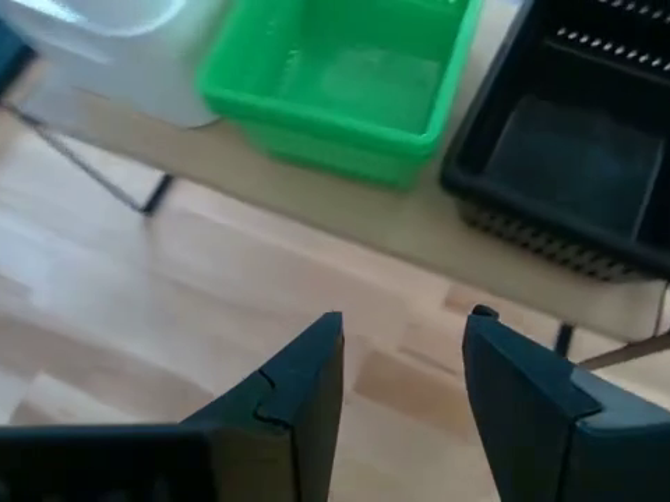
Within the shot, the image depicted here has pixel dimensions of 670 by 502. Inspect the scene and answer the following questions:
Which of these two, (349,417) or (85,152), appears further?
(85,152)

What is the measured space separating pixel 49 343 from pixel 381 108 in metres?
0.35

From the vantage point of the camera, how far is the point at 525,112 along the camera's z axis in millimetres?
254

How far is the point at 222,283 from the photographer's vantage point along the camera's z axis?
41.2cm

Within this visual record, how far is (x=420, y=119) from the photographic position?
26.4 centimetres

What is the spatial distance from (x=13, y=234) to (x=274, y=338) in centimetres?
28.4

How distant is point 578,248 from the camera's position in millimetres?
186

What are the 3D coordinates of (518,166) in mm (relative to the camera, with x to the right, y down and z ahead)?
(101, -46, 242)

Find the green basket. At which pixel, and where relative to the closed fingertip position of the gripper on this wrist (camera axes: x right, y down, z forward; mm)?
(334, 77), offset (-18, -129, 180)

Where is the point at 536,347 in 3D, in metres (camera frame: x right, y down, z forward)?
(0.037, 0.018, 0.081)

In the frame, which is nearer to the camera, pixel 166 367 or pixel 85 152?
pixel 166 367

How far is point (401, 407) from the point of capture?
1.162 feet

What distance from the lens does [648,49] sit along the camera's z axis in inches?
9.47

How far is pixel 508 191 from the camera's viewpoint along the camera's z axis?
184 mm

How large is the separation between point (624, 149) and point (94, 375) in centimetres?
42.6

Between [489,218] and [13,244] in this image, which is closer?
[489,218]

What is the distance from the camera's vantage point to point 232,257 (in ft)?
1.38

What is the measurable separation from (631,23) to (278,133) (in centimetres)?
20.2
